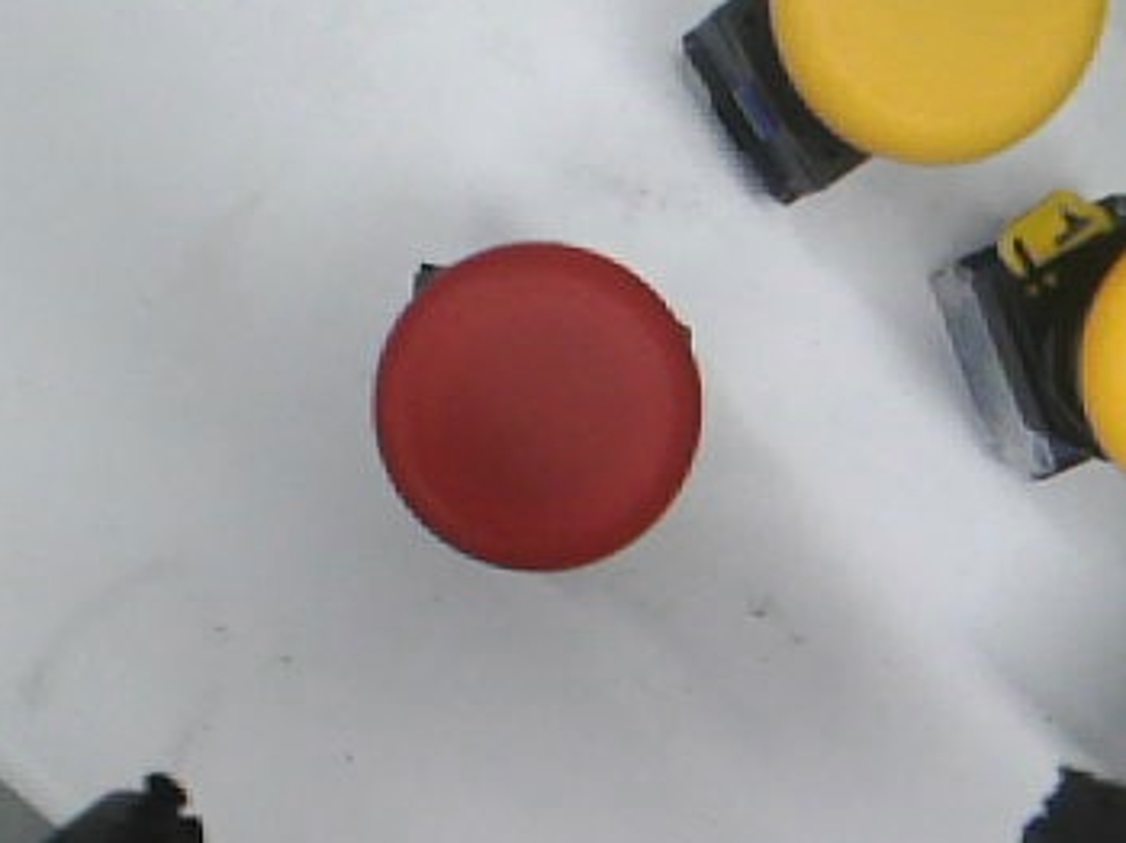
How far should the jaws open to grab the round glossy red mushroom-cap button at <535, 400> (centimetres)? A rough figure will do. About 4 cm.
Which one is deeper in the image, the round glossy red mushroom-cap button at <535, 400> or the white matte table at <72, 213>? I'd go with the white matte table.
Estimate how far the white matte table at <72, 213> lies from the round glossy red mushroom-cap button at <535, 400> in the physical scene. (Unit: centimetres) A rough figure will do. approx 10 cm
